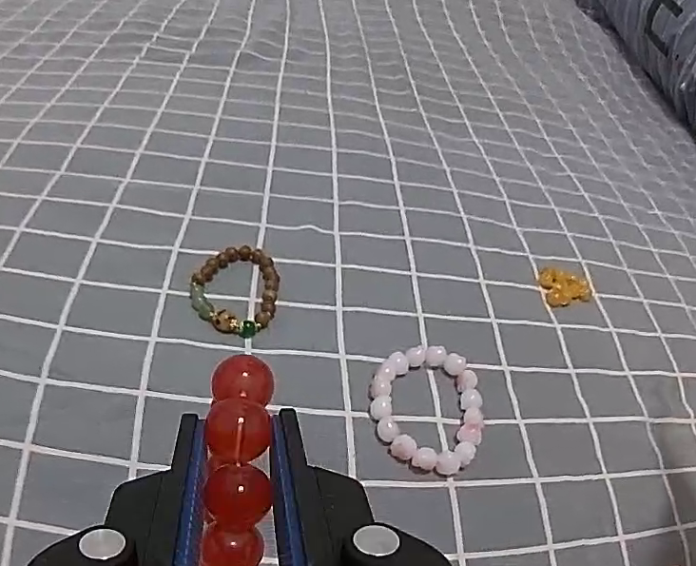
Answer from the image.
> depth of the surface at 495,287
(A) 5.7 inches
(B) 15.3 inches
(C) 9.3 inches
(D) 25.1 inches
B
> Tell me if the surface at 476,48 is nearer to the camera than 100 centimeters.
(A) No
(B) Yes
B
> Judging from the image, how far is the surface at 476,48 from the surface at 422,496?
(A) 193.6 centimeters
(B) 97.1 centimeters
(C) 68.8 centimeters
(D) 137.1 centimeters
C
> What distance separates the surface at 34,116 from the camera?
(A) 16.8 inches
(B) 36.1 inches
A
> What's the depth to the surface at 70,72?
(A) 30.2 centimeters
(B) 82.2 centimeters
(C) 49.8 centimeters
C
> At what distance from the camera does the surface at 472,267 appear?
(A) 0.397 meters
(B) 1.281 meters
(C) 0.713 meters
A
